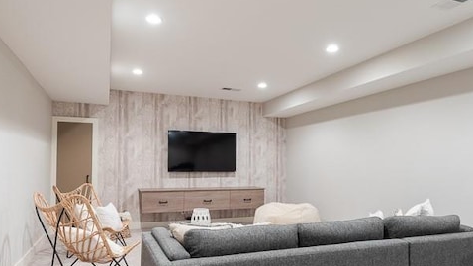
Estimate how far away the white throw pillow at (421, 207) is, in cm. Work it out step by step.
Endpoints: (404, 214), (435, 213)
Actual span ≈ 29.6 cm
Apparent span = √((435 - 404)² + (214 - 213)²) = 31 px
Focal length ≈ 330 px
Distance = focal length × actual span / apparent span = 330 × 29.6 / 31 = 315.1 cm
